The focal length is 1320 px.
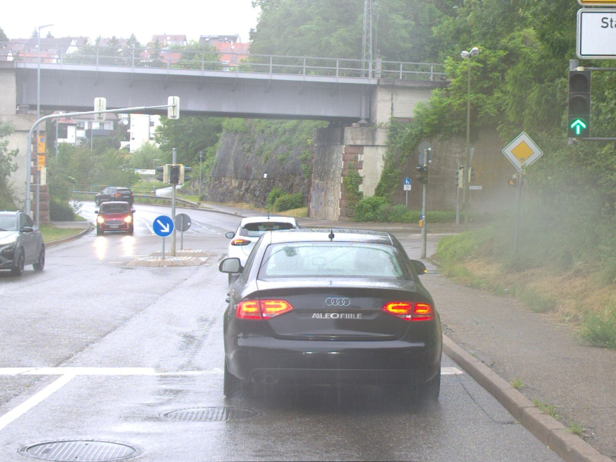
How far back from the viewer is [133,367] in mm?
13192

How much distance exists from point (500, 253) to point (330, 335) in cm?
2281

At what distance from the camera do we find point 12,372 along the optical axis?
12.5 meters

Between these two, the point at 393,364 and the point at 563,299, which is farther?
the point at 563,299

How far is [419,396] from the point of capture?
9776mm

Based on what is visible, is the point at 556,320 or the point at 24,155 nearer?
the point at 556,320

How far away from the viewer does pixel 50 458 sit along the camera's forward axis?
27.3 feet

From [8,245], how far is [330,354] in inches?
898

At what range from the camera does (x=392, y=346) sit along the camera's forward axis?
9735 mm

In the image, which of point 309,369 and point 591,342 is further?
point 591,342

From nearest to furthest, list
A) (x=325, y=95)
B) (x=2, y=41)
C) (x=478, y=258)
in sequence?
(x=478, y=258), (x=2, y=41), (x=325, y=95)

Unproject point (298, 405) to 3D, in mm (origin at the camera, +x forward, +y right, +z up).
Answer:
(10519, -75, -1383)

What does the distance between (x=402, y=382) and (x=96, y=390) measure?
3.06 metres

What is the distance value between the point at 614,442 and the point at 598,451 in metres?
0.32

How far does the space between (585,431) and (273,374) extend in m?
2.37

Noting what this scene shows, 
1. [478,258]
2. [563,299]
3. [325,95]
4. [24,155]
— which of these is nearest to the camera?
[563,299]

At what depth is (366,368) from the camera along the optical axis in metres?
9.67

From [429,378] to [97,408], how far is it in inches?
104

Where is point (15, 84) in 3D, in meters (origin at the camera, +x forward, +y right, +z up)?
(70.99, -15.72, 7.82)

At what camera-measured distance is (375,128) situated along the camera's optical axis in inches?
2966

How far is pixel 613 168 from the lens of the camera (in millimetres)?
21417

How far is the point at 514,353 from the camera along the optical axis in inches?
539

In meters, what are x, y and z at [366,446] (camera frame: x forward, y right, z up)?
(9.60, 0.43, -1.56)
